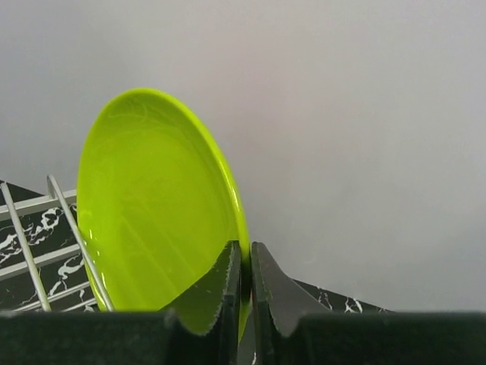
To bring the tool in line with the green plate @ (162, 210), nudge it left.
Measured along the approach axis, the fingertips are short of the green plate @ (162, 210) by 1.8 inches.
